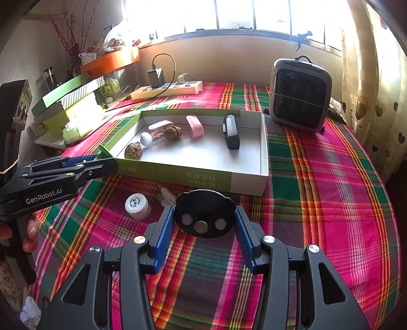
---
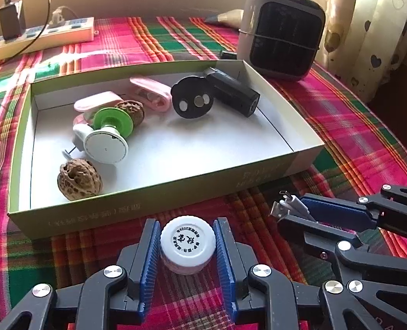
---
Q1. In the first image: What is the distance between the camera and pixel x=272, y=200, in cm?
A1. ~16.5 centimeters

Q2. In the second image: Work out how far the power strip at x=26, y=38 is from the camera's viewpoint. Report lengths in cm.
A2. ~27.7 centimeters

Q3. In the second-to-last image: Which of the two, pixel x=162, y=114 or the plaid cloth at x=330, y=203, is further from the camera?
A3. pixel x=162, y=114

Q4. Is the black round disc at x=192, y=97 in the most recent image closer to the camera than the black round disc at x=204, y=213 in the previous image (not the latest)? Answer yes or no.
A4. no

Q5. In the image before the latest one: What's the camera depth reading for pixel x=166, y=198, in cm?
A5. ~16.9 centimeters

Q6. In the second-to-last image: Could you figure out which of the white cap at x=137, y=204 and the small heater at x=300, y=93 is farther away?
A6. the small heater

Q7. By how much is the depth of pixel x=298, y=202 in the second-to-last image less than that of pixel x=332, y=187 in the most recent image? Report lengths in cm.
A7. 5.4 centimeters

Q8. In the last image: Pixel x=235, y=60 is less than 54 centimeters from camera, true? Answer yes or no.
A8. yes

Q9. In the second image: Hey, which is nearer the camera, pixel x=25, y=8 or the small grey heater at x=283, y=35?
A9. the small grey heater at x=283, y=35

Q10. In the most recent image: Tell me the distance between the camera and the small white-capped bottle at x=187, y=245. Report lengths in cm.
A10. ~10.6 centimeters

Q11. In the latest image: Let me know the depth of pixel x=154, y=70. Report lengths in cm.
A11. ~23.1 centimeters

